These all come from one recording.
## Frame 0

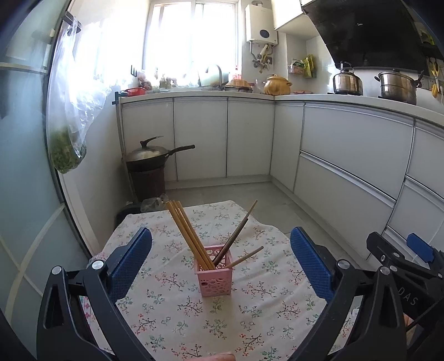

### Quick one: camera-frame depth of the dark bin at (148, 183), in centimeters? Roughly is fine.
104 cm

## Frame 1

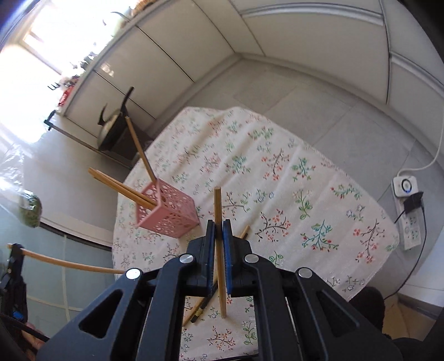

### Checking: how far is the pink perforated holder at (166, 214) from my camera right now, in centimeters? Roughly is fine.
28 cm

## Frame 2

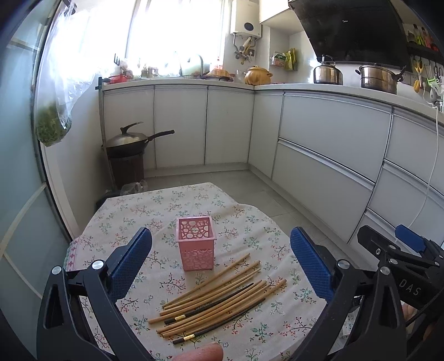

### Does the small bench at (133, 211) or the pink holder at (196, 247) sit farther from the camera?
the small bench

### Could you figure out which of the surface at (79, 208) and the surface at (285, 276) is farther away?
the surface at (79, 208)

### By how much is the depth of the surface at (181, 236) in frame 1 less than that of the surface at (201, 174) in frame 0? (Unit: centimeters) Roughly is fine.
107 cm

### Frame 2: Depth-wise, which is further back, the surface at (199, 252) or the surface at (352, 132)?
the surface at (352, 132)

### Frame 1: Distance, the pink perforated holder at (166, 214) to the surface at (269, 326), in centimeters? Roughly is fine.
26 cm

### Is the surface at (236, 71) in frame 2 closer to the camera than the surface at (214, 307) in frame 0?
no

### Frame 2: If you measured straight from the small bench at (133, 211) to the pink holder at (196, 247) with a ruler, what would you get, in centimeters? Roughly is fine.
32 cm

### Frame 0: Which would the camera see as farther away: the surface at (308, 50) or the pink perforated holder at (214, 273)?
the surface at (308, 50)

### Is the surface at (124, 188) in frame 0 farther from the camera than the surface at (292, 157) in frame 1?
yes

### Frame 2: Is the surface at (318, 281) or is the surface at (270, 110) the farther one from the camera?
the surface at (270, 110)

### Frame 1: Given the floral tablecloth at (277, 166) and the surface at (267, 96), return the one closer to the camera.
the floral tablecloth at (277, 166)

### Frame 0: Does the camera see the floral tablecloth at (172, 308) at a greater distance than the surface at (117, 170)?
no

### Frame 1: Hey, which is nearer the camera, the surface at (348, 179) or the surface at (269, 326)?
the surface at (269, 326)

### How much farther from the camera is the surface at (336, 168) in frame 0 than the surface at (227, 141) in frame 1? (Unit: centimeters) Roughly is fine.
37 cm

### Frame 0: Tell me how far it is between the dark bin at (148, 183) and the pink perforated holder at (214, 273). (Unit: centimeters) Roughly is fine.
89 cm

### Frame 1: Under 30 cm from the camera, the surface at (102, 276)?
no

